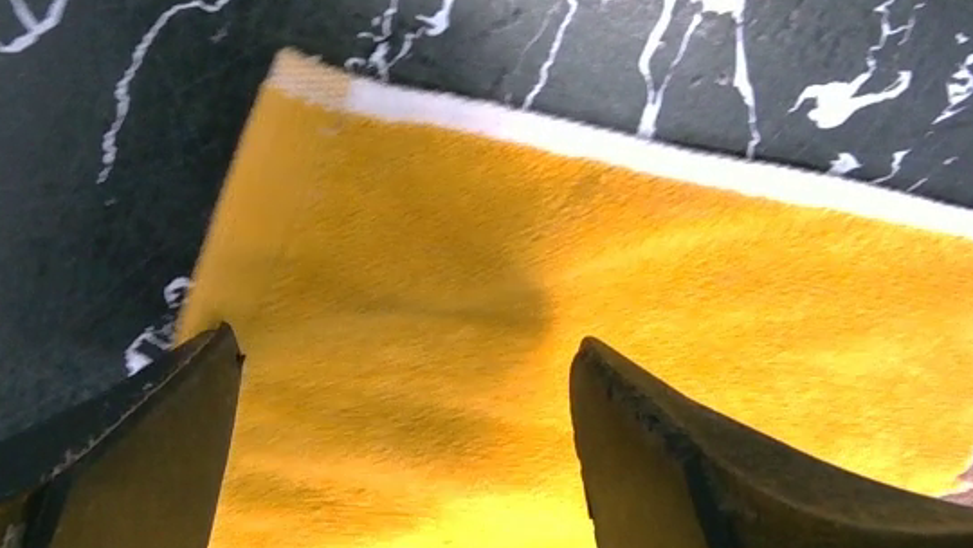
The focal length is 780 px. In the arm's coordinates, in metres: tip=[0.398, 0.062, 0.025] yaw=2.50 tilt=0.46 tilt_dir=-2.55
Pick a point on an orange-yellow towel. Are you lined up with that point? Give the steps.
Orange-yellow towel: pixel (941, 341)
Spot straight below the gripper: (394, 332)
Offset right in the image ≈ 0.125 m
Offset up in the image ≈ -0.014 m
Image right, in the arm's axes = (cos(yaw), sin(yaw)) = (cos(2.50), sin(2.50)) = (-0.801, 0.598)
Image up, in the arm's axes = (-sin(yaw), cos(yaw)) = (-0.598, -0.801)
Move = offset right · image right + offset up · image up = 0.125 · (-0.801, 0.598) + (-0.014) · (-0.598, -0.801) = (-0.092, 0.086) m
New position = tip + move = (0.398, 0.062) + (-0.092, 0.086) = (0.306, 0.148) m
Distance to move = √((-0.092)² + 0.086²) = 0.126 m
Lined up (within 0.02 m)? 0.126 ≥ 0.02, so no
